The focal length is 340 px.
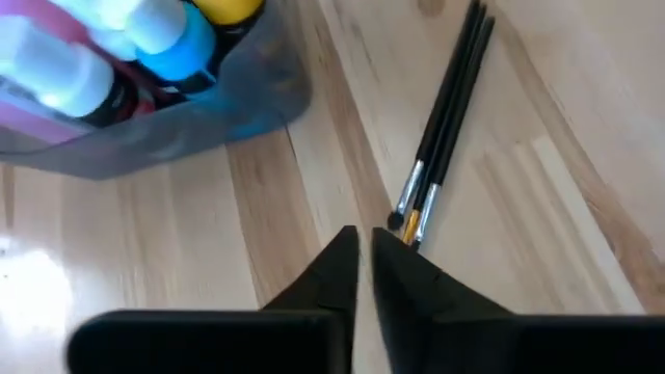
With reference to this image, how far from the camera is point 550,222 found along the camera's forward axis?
16.0 cm

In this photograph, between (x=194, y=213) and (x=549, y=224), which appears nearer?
(x=549, y=224)

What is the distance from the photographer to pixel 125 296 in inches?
8.31

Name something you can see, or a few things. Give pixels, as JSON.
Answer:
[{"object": "clear grey rectangular tray", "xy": [197, 131]}]

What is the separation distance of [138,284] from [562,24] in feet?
0.956

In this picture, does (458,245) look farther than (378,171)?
No

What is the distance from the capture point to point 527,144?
171mm

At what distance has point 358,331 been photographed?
0.170 m

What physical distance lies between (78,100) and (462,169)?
190 mm

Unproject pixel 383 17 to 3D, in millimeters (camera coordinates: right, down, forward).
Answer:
(31, -109, 212)

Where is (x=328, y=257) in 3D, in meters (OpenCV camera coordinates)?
(-0.001, 0.016, 0.082)

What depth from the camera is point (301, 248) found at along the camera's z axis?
0.620 feet

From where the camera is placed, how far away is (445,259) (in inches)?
6.63

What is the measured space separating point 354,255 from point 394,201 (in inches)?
4.07

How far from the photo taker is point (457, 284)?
68 mm

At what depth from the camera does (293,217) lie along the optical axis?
0.195m

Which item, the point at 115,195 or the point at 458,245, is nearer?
the point at 458,245

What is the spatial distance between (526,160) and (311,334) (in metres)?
0.171
